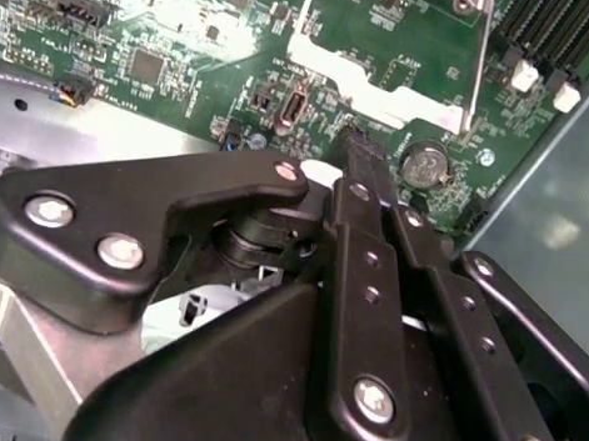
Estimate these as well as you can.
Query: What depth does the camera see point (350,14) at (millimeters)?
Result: Approx. 179 millimeters
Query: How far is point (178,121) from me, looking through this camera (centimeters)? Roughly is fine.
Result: Approx. 21 centimeters
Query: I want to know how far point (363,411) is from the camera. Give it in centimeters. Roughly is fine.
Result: Approx. 6 centimeters
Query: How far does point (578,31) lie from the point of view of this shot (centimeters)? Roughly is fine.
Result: Approx. 18 centimeters
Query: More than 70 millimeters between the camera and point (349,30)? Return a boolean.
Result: True
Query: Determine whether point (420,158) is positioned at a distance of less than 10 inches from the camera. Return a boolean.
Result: True
